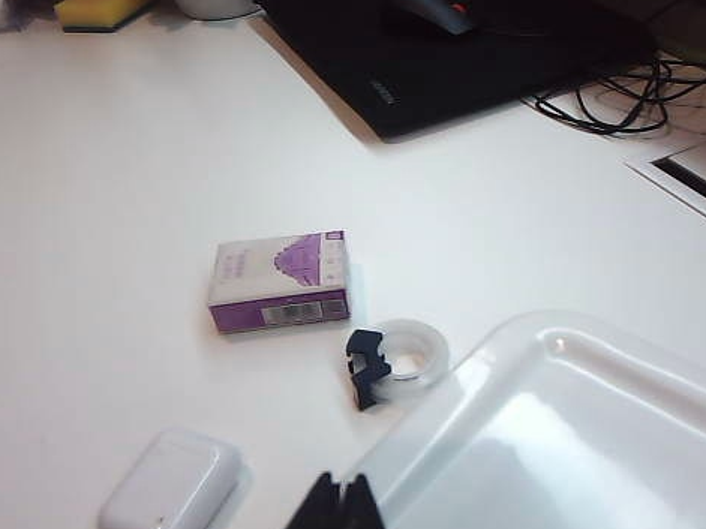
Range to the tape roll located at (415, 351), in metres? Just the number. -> 0.345
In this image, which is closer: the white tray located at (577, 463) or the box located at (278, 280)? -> white tray
